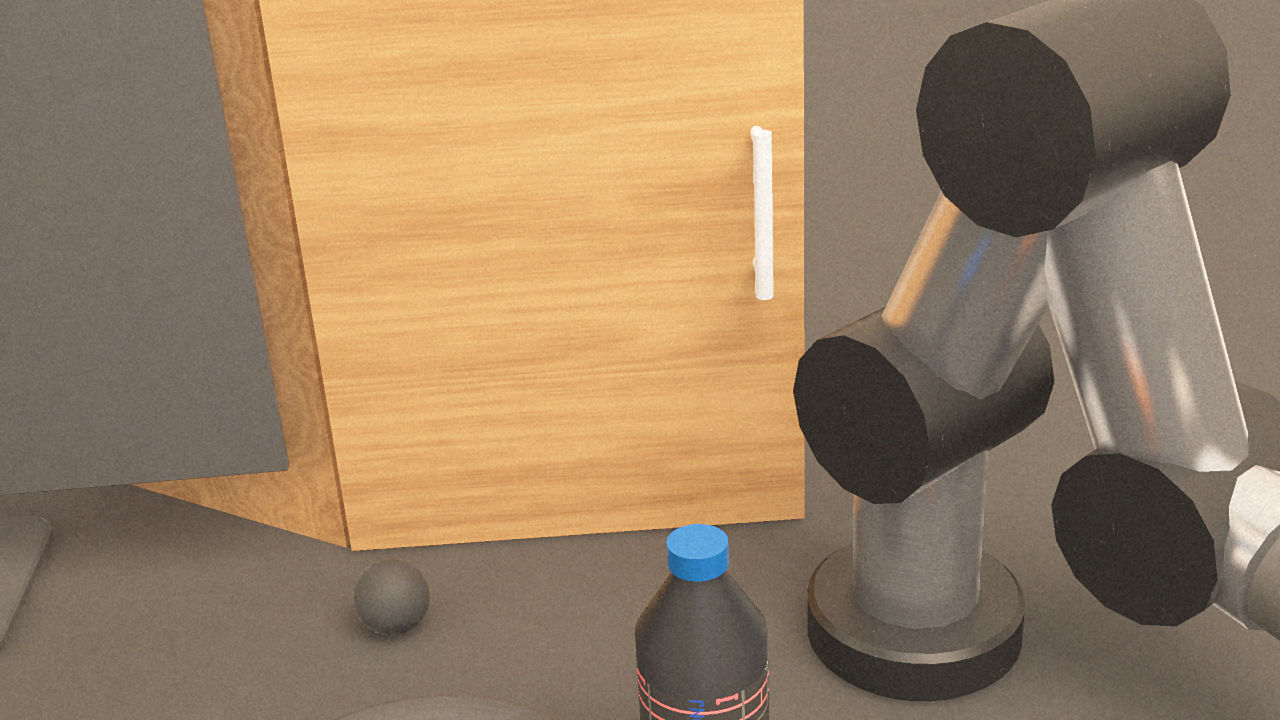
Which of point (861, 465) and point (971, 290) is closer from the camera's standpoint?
point (971, 290)

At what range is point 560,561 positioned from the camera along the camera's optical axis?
1.045 meters

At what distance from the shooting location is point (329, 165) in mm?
933

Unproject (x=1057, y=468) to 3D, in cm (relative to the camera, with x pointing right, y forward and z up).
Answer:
(30.2, 111.6, -7.9)

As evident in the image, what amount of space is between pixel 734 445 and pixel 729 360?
0.065 m

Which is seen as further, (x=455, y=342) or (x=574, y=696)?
(x=455, y=342)

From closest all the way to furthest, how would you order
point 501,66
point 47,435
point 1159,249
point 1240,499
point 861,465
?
1. point 1159,249
2. point 1240,499
3. point 861,465
4. point 501,66
5. point 47,435

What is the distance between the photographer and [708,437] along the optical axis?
1.036 metres

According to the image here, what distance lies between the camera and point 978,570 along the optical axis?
91.2cm

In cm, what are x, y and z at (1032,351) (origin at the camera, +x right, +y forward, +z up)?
(21.8, 85.4, 0.5)

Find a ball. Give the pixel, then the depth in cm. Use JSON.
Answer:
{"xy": [391, 596], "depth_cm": 95.5}

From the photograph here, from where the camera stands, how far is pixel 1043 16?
2.256 feet

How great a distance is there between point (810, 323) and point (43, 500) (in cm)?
63.9

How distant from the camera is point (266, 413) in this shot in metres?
0.992

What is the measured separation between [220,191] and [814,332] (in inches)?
22.66

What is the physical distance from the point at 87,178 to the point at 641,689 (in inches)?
17.57

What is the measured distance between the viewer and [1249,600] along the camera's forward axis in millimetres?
772

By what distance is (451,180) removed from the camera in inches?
37.08
